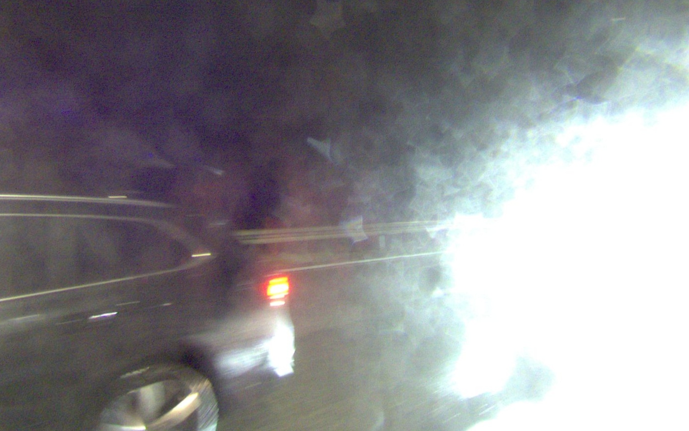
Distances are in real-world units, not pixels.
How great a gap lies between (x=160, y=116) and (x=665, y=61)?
175ft

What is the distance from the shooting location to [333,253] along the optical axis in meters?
11.6

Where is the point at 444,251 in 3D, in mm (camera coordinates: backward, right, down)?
(-13669, 2665, 919)

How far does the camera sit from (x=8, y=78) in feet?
38.4

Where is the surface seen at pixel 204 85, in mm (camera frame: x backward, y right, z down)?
(-19694, -5845, -5202)

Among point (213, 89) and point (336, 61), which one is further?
point (213, 89)

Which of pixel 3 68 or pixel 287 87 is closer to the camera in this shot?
pixel 3 68

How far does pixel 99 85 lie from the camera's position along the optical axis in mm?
12036

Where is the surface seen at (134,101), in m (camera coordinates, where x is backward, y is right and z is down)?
(-12.02, -5.40, -2.83)

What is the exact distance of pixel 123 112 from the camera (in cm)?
1244

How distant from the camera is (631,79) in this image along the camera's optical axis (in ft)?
168

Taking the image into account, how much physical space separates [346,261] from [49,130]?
319 inches

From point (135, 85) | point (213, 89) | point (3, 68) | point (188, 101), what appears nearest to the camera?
point (3, 68)

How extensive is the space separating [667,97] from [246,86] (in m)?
38.2

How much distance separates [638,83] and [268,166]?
4541 centimetres

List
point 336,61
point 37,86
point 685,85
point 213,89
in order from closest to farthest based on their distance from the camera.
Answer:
1. point 336,61
2. point 37,86
3. point 213,89
4. point 685,85

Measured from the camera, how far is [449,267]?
10475mm

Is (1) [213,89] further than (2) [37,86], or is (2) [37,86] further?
(1) [213,89]

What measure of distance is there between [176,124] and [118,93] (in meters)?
5.24

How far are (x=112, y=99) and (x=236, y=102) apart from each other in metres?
9.79

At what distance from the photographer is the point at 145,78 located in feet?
48.3

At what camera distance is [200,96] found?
65.5ft

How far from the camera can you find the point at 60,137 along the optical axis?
12.8m
